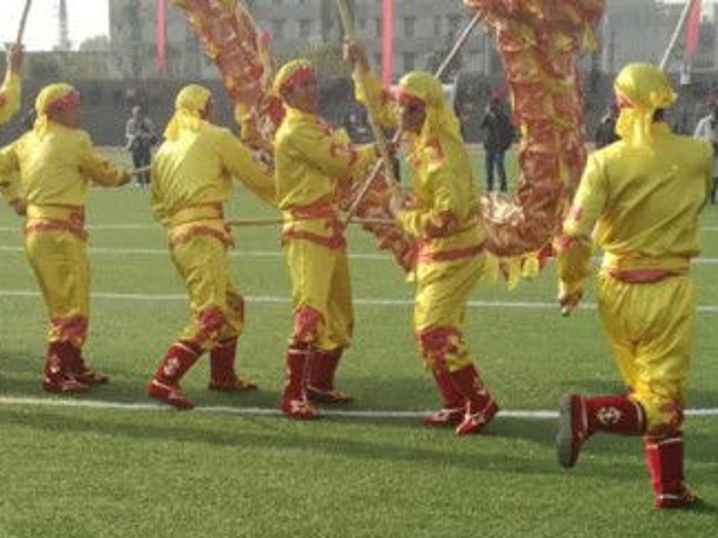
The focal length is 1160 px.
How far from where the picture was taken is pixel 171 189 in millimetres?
7334

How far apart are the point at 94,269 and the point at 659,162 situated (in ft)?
26.5

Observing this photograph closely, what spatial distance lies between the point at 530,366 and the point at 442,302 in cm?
197

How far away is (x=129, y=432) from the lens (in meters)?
6.55

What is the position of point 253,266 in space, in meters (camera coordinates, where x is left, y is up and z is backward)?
(1.18, 0.03, -12.95)

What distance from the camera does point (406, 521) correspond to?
207 inches

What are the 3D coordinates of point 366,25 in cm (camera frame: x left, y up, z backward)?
(-47, 1593, -7578)

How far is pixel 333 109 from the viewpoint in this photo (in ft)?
130

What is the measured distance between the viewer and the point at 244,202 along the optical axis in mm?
19572

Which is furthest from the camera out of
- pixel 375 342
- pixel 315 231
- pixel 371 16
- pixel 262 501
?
pixel 371 16

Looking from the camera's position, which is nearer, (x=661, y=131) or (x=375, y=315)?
(x=661, y=131)

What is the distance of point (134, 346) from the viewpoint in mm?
8803

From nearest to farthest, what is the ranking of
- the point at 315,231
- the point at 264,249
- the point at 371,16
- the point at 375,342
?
the point at 315,231 < the point at 375,342 < the point at 264,249 < the point at 371,16

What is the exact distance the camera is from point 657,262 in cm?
551

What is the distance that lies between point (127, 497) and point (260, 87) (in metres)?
4.61

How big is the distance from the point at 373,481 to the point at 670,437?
4.55 ft

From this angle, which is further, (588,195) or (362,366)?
(362,366)

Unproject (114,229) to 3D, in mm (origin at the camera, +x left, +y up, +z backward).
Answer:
(3392, 548, -15824)

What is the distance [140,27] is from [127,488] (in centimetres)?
7034

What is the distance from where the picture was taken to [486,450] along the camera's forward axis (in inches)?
251

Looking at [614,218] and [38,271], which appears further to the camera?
[38,271]

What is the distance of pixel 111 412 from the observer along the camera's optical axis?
6.98 metres

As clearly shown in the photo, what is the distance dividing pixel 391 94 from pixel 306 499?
8.90ft
